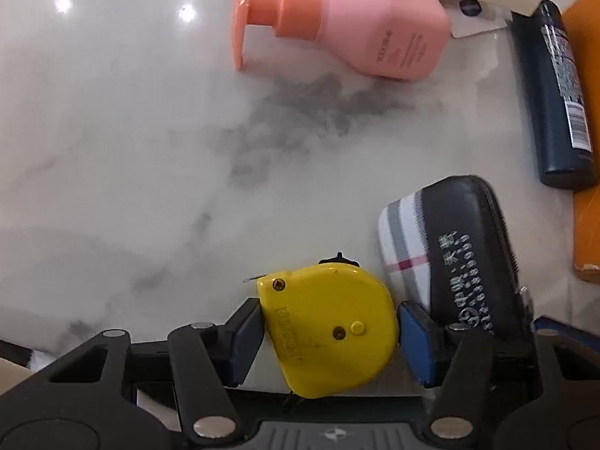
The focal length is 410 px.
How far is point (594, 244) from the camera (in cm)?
20.3
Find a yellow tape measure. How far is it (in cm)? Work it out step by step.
Position in the image: (328, 315)
Endpoints: (273, 342), (393, 306)
Size in pixels = sqrt((393 - 273)^2 + (342 - 306)^2) = 125 px
True size: about 4.6 cm
Depth = focal length * true size / size in pixels = 410 * 4.6 / 125 = 15.1 cm
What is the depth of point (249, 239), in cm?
17.3
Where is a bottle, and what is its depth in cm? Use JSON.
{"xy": [385, 26], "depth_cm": 16.7}
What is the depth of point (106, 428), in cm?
5.4
